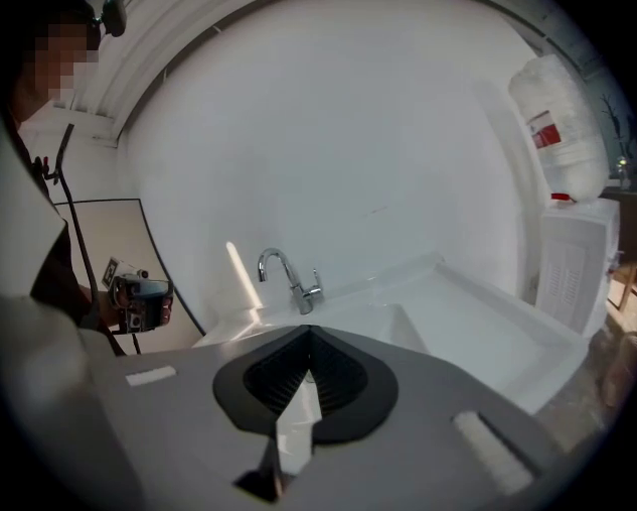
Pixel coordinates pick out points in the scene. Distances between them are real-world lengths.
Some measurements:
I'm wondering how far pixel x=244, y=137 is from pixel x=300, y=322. 761 millimeters
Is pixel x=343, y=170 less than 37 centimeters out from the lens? no
